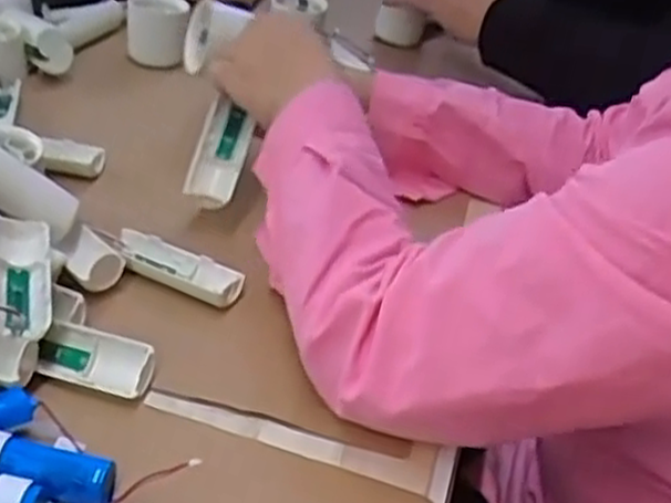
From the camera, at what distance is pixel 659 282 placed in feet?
1.141

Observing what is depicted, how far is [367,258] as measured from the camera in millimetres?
454

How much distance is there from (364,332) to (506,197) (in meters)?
0.311

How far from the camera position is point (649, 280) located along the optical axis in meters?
0.350

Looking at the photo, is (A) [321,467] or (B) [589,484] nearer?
(A) [321,467]

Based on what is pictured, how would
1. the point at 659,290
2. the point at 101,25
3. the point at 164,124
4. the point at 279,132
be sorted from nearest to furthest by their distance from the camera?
the point at 659,290 → the point at 279,132 → the point at 164,124 → the point at 101,25

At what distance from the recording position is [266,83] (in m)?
0.594

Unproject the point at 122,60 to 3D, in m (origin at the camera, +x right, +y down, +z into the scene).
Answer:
(-0.208, -0.184, 0.855)

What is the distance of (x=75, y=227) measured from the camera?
55.4cm

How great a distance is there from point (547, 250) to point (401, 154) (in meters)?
0.326

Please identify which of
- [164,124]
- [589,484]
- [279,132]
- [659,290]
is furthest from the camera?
[164,124]

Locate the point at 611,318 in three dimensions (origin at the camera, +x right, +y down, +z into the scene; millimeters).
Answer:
(113, 28, 355)

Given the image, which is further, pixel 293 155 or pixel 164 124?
pixel 164 124

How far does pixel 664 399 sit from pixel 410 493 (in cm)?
13.9

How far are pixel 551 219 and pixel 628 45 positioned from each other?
0.649 meters

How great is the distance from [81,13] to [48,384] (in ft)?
1.841

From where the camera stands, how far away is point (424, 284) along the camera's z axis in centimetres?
41.4

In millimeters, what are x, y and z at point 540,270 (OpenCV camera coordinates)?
(89, 9, 378)

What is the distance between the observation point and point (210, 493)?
460 millimetres

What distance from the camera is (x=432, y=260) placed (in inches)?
16.64

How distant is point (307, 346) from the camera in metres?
0.439

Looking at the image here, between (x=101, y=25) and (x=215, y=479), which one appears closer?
(x=215, y=479)

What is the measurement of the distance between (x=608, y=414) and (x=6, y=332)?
1.002 ft
